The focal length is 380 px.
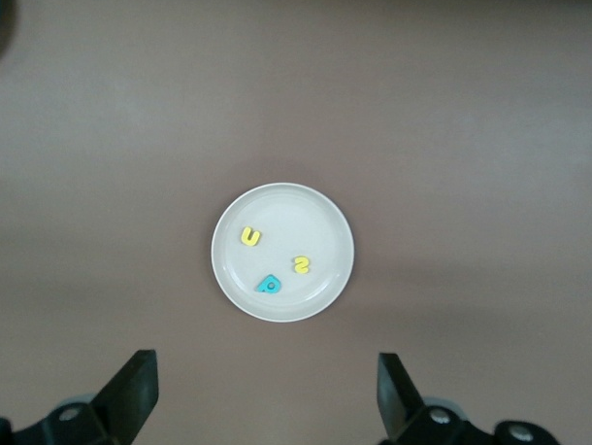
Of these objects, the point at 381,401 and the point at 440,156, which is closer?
the point at 381,401

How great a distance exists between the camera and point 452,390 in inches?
22.89

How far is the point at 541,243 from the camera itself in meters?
0.557

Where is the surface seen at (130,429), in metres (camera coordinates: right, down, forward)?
(-0.056, 0.070, 0.125)

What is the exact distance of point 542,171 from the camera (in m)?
0.543

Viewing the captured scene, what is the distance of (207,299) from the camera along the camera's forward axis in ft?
1.821

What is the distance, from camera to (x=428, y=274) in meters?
0.558

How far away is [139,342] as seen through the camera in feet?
1.840

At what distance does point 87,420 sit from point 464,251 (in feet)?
1.792

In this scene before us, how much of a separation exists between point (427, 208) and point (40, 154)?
1.822 ft

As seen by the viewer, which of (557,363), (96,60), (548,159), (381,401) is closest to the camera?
(381,401)

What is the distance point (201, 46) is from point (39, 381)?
550mm

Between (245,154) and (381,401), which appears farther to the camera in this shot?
(245,154)

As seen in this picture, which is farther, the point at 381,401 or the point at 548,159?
the point at 548,159

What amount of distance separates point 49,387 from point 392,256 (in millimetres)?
557

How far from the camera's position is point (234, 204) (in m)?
0.512

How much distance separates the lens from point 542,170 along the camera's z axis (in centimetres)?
54.3

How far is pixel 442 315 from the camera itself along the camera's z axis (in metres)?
0.566

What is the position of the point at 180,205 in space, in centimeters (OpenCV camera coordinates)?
(-16.6, -2.4, 53.6)

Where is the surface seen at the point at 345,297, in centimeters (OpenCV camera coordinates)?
(7.3, 11.2, 55.9)

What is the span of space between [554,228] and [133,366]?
0.614 metres

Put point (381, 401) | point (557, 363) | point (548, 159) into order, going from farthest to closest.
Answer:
point (557, 363) → point (548, 159) → point (381, 401)

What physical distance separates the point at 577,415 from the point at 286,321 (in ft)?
1.615
